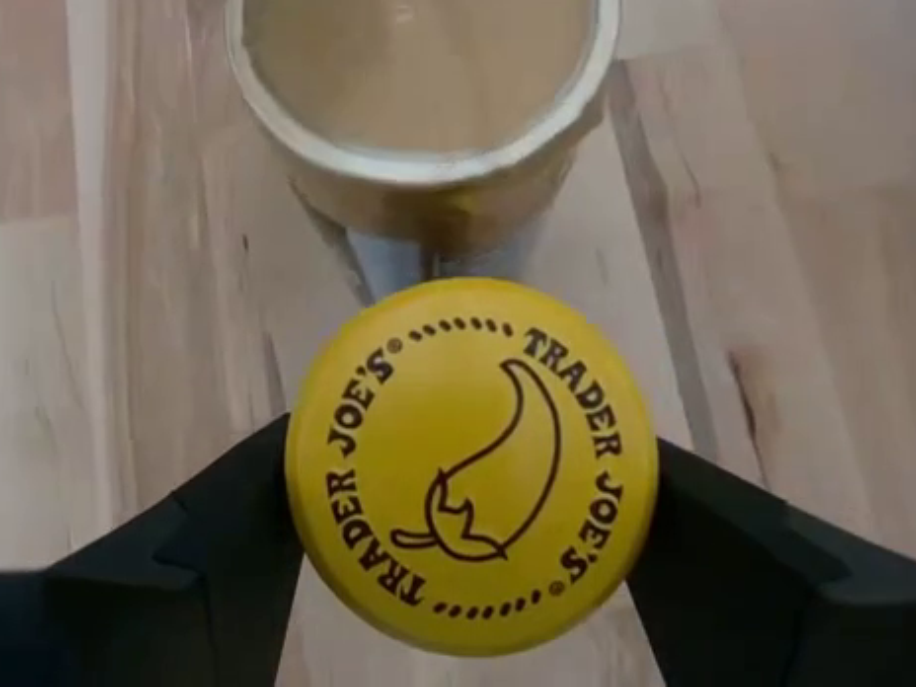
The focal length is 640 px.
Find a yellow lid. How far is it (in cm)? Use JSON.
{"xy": [470, 466], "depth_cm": 7.9}
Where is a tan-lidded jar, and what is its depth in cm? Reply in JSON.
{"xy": [427, 66], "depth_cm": 9.4}
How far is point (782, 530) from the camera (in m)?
0.068
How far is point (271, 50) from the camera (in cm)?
9.5
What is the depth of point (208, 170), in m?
0.212
